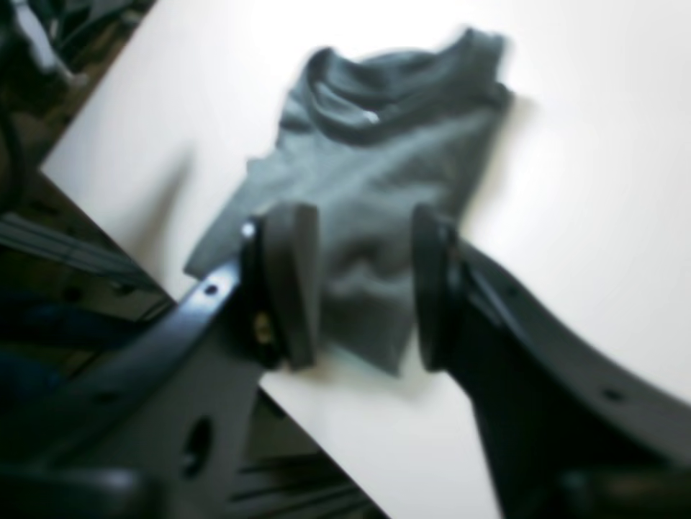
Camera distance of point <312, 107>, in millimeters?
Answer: 346 millimeters
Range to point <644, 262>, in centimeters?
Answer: 20.5 centimeters
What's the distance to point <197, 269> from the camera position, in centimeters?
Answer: 33.4 centimeters
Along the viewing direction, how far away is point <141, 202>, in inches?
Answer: 17.5 inches
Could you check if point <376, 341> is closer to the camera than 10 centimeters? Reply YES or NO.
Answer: NO
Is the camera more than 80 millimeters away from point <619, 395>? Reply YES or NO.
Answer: NO
